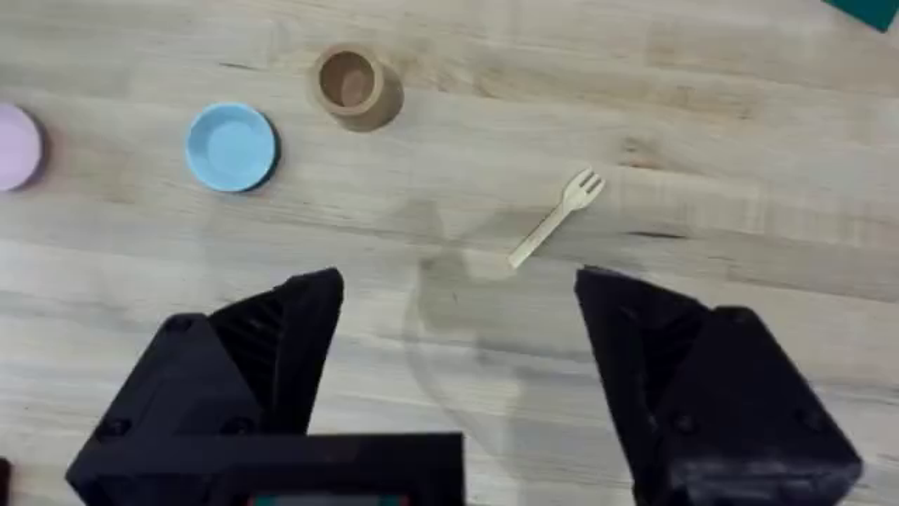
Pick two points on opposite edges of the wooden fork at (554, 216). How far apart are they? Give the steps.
Real size ≈ 11.1 cm
Edge pixels: (509, 262), (597, 174)
Apparent size = √((597 - 509)² + (262 - 174)²) = 124 px
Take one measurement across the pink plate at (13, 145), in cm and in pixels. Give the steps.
Real size ≈ 6.8 cm
Edge pixels: (22, 108), (22, 186)
Apparent size = 186 - 108 = 78 px
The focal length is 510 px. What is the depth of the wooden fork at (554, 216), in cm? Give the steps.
Depth = focal length × real size / apparent size = 510 × 11.1 / 124 = 45.7 cm
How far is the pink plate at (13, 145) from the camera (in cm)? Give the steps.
Depth = focal length × real size / apparent size = 510 × 6.8 / 78 = 44.5 cm
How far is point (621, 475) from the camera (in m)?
0.465
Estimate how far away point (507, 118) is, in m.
0.461
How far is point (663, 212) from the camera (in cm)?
46.2
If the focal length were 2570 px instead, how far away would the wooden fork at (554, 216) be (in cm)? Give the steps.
Depth = focal length × real size / apparent size = 2570 × 11.1 / 124 = 230.1 cm
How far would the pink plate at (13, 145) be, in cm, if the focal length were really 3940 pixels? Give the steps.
Depth = focal length × real size / apparent size = 3940 × 6.8 / 78 = 343.5 cm
